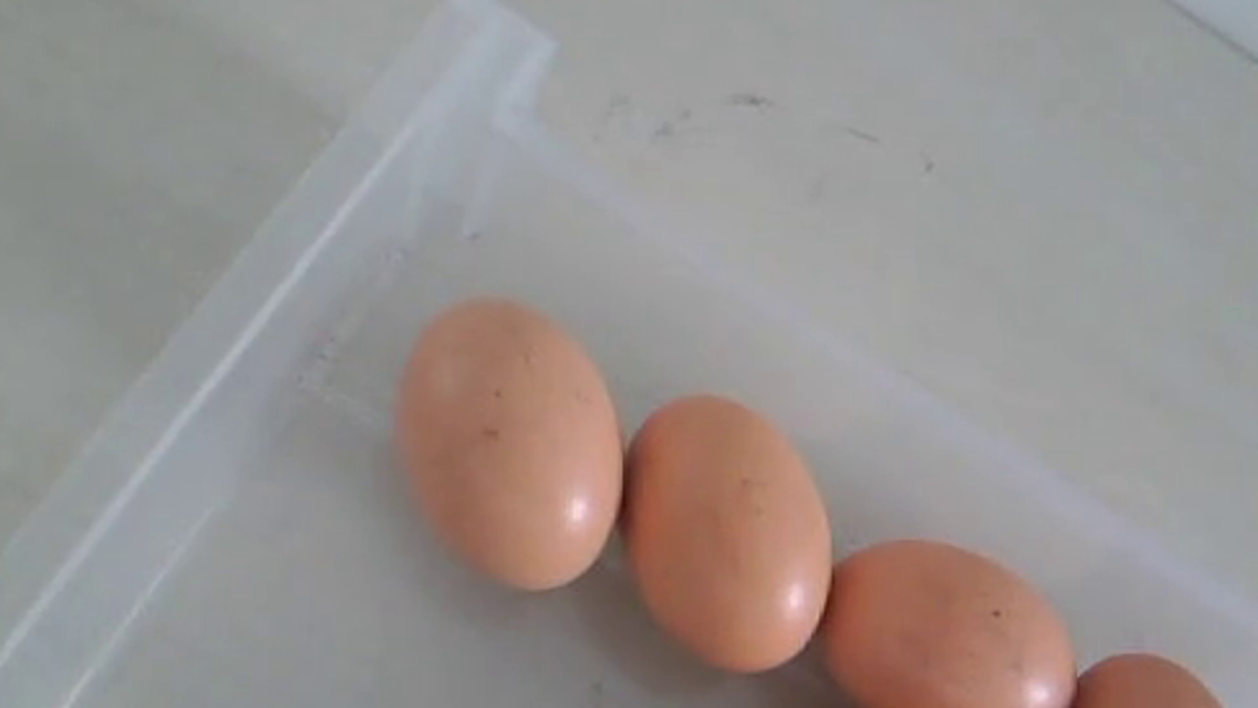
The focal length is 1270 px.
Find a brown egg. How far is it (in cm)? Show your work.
Position in the image: (510, 445)
Endpoints: (510, 303), (510, 585)
Apparent size = 585 - 303 = 282 px
Actual size ≈ 5.6 cm
Distance from the camera = focal length × actual size / apparent size = 1270 × 5.6 / 282 = 25.2 cm
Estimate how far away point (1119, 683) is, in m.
0.276
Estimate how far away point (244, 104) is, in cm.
29.3
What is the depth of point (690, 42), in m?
0.340
